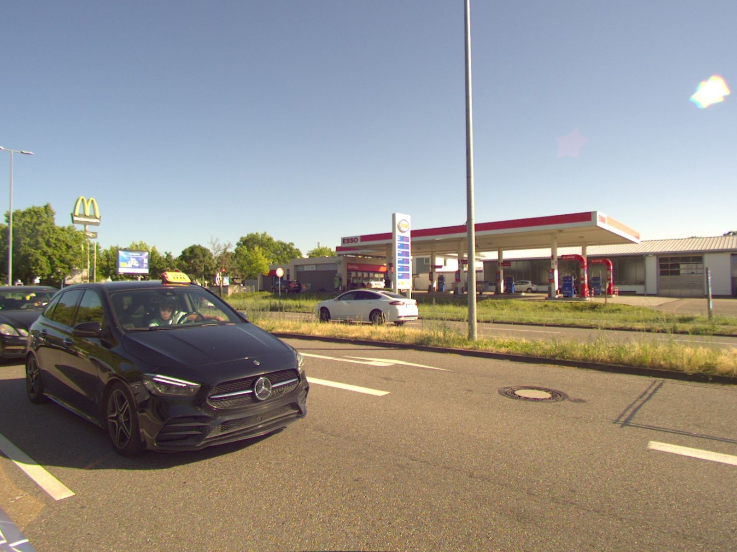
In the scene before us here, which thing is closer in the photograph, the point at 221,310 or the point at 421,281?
the point at 221,310

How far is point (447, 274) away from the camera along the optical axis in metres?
64.7

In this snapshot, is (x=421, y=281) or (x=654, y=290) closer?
(x=654, y=290)

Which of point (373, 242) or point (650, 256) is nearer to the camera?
point (373, 242)

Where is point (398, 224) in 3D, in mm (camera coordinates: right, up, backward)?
(2032, 3385, -31378)

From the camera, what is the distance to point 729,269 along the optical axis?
46.0 metres

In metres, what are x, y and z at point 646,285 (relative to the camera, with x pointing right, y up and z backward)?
(29.18, -0.98, -49.95)

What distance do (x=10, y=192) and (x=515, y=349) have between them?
33.5 metres

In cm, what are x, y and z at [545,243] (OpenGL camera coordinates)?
(1658, 298, -4416)

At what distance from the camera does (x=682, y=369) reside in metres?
7.21

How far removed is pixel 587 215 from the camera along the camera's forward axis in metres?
31.9

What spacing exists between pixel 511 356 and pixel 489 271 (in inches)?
2193

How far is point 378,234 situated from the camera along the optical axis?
141ft

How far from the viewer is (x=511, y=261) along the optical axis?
59.1 meters

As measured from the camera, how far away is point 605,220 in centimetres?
3310

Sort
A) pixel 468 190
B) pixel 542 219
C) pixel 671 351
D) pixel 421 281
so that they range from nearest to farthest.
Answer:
pixel 671 351
pixel 468 190
pixel 542 219
pixel 421 281

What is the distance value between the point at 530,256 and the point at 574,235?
20.6 metres

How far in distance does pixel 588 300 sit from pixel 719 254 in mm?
21728

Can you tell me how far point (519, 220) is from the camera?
34.7 metres

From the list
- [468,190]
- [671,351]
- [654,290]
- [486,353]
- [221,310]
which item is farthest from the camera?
[654,290]

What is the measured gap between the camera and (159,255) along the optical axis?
6691cm

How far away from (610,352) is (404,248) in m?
24.3

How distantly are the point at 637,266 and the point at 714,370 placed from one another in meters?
49.7
